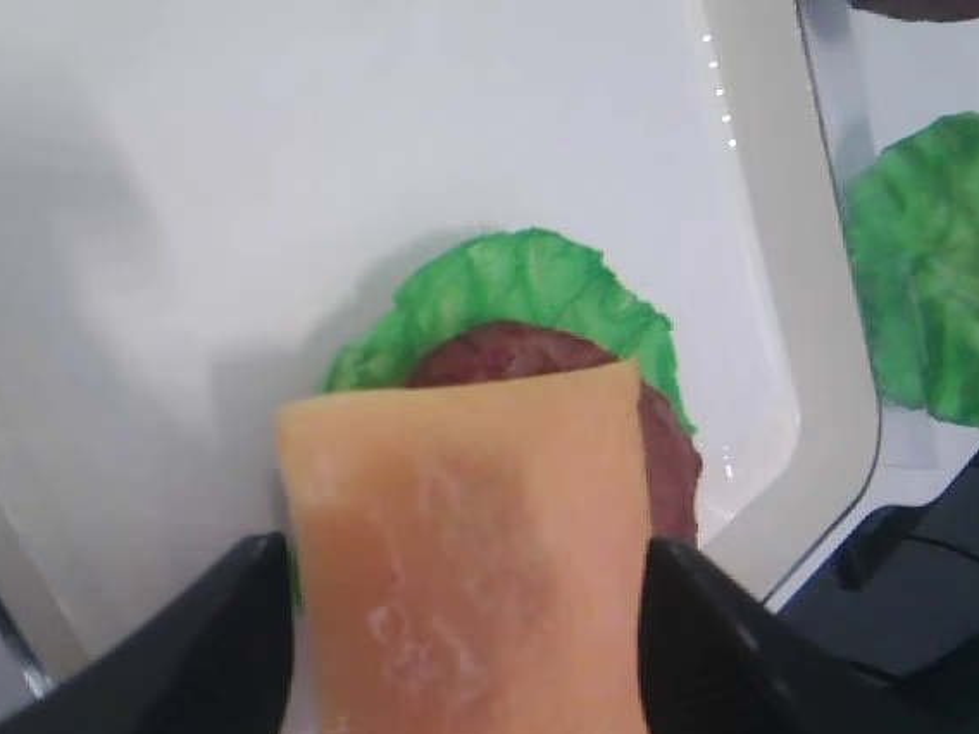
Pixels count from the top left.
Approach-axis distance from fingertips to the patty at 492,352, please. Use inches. 2 in
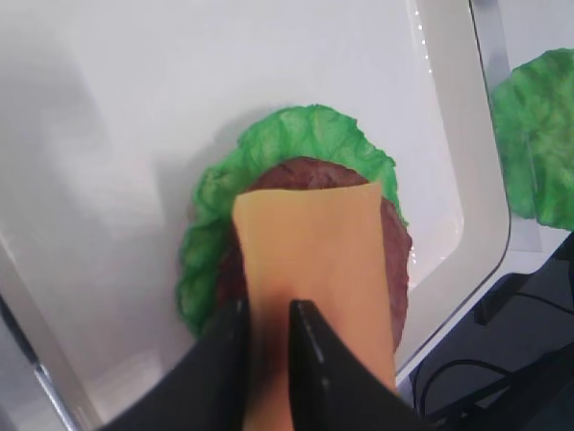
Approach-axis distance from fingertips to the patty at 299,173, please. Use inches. 2 in
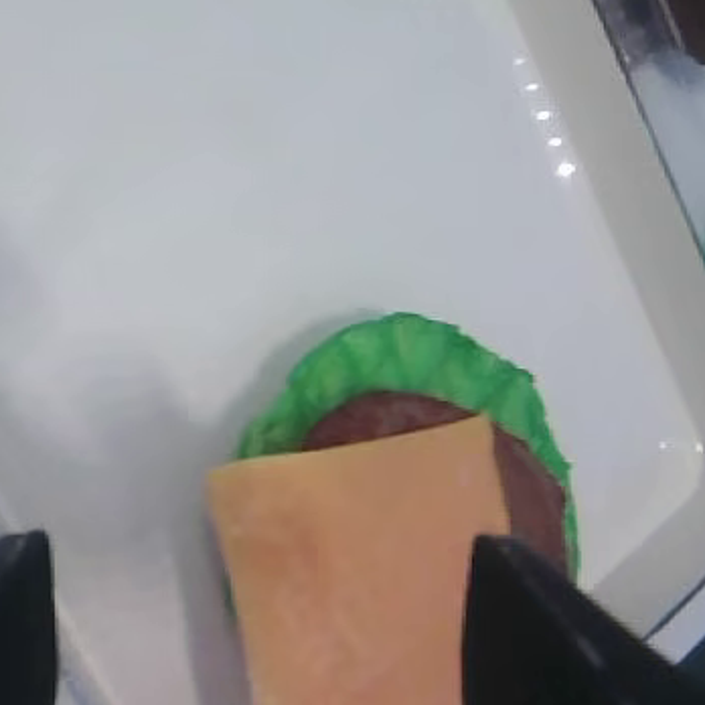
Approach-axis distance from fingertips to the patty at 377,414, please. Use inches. 5 in
